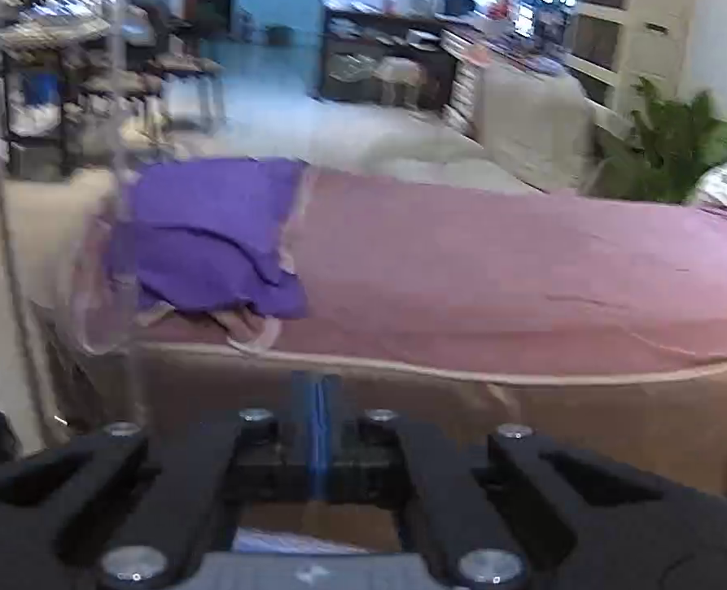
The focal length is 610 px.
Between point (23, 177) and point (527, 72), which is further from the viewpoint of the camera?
point (23, 177)

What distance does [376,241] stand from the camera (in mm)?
996

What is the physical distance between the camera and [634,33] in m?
2.008

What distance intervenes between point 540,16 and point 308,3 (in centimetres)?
198.9

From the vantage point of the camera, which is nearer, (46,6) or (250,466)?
(250,466)

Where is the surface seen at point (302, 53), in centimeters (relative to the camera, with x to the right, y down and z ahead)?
(-46.0, -188.8, 445.7)

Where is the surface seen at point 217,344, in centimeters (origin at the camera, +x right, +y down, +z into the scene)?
(-17.9, 6.3, 73.2)

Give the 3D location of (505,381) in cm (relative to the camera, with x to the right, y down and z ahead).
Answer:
(18.6, 11.4, 77.4)

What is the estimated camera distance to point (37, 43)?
2269mm

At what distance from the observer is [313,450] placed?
0.341 feet

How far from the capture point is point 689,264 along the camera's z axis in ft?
3.529

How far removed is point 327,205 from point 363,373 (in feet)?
1.425

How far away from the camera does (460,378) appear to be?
76.3 cm

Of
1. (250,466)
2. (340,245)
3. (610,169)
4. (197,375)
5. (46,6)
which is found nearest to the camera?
(250,466)

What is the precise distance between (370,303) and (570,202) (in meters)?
0.681

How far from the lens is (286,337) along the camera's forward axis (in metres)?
0.760

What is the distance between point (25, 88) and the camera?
9.721 feet

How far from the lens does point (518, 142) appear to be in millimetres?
2221

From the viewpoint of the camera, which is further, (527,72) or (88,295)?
(527,72)

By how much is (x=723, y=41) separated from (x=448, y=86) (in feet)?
8.092

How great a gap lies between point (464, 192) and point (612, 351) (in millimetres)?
533

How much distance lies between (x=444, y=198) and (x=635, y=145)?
3.812 ft

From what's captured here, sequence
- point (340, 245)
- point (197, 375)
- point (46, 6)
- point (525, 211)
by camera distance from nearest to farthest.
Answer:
point (197, 375)
point (340, 245)
point (525, 211)
point (46, 6)
